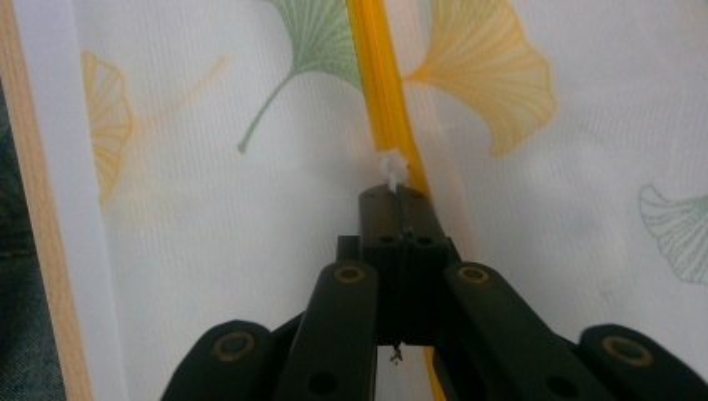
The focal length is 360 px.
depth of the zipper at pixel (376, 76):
11 cm
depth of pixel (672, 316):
12 cm
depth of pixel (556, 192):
13 cm
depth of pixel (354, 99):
11 cm
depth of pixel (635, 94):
13 cm
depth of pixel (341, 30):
12 cm
